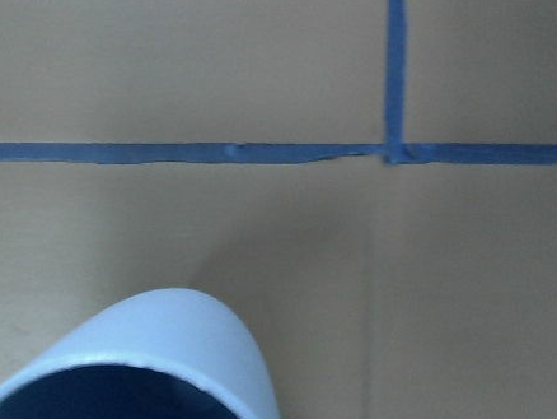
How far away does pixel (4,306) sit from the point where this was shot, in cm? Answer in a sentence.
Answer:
Along the camera's viewing axis, pixel (4,306) is 27.5 centimeters out.
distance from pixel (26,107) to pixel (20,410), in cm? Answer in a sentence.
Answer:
The actual distance between pixel (26,107) and pixel (20,410) is close to 17.1 centimeters.
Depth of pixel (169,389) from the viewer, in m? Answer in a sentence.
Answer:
The distance between the lens and pixel (169,389) is 0.235 meters.
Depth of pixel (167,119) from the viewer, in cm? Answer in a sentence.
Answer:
The estimated depth of pixel (167,119) from the camera is 28.5 centimeters.
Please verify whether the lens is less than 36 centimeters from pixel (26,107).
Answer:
yes
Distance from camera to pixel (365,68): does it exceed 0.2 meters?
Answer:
yes
